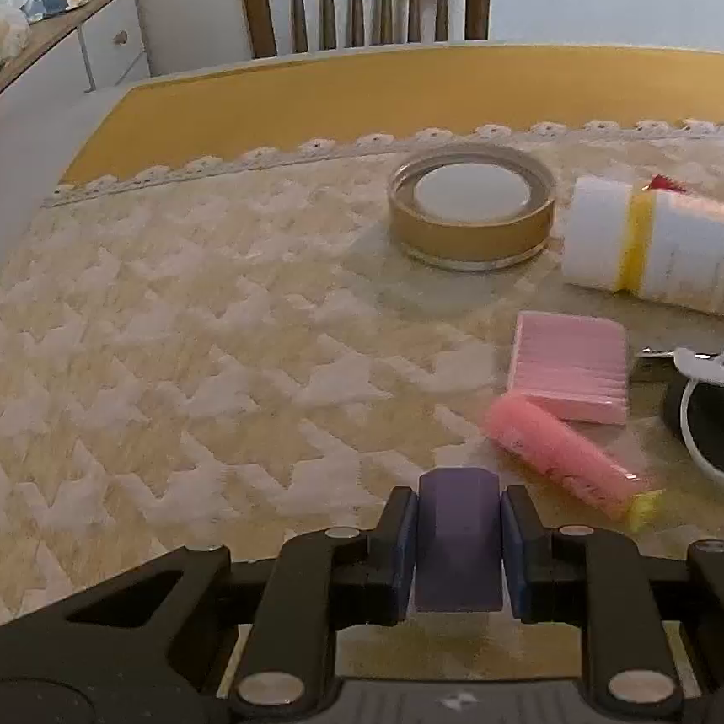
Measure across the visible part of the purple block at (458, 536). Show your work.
Physical span ≈ 3.4 cm
Edges: (458, 468), (458, 612)
Span in pixels = 612 − 468 = 144 px
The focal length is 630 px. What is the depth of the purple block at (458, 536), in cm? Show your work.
Depth = focal length × physical span / span in pixels = 630 × 3.4 / 144 = 14.9 cm
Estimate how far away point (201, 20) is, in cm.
97.7
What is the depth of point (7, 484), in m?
0.186
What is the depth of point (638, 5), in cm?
109.9
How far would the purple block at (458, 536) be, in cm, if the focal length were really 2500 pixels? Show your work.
Depth = focal length × physical span / span in pixels = 2500 × 3.4 / 144 = 59.0 cm
